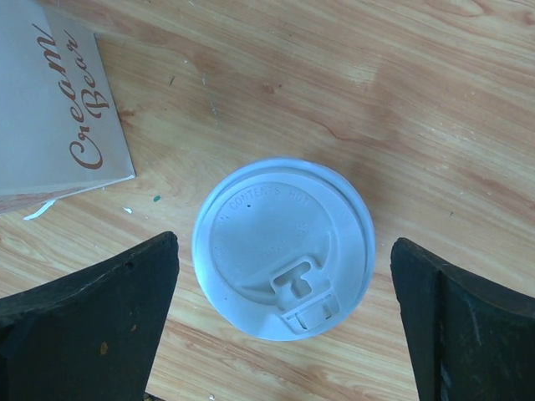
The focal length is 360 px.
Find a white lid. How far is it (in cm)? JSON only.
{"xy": [282, 242], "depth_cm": 14.5}
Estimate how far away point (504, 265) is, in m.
0.259
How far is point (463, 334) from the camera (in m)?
0.083
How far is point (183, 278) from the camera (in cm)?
27.7
